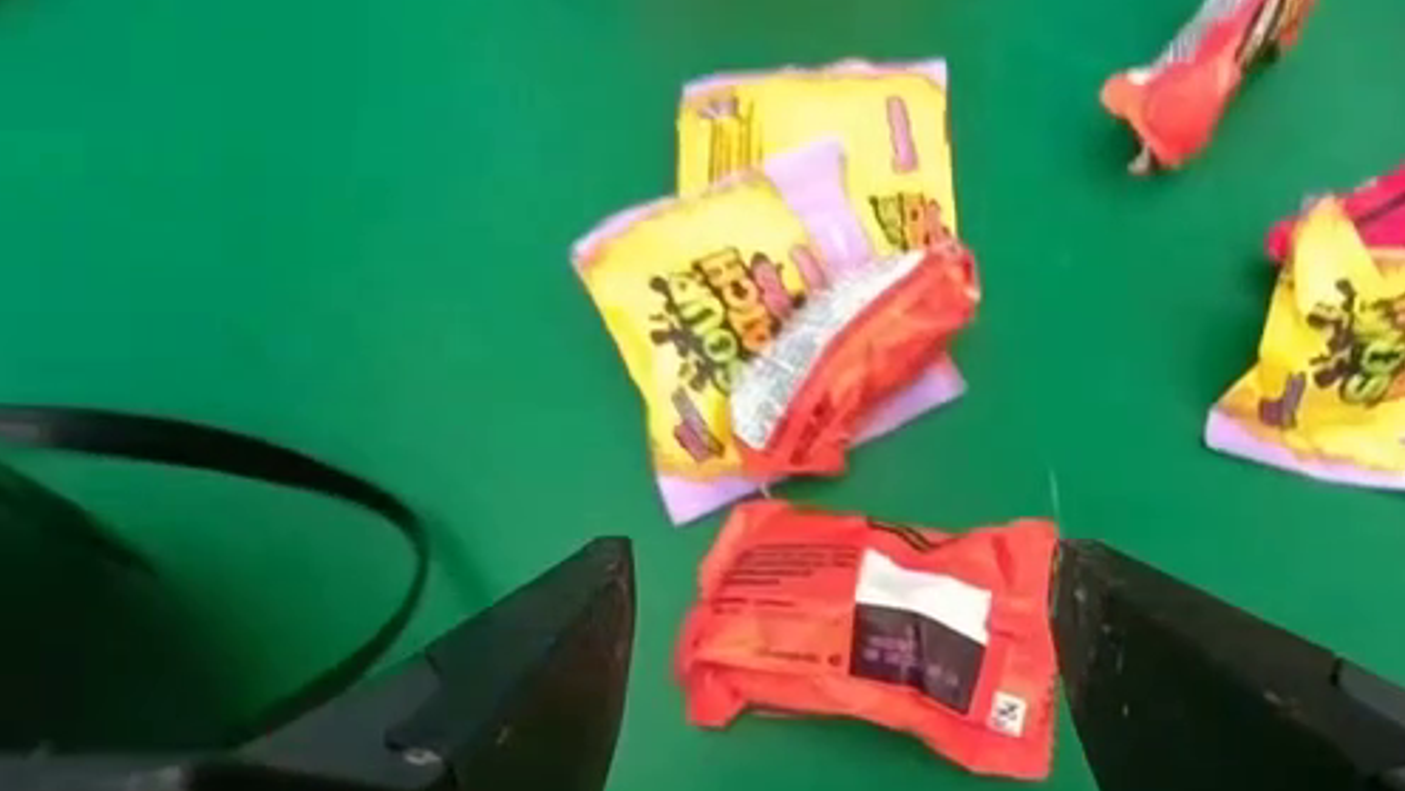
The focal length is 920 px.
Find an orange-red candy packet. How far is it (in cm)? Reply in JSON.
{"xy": [873, 327], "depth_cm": 21.3}
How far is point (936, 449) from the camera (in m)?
0.227
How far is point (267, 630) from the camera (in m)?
0.222
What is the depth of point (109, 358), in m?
0.257
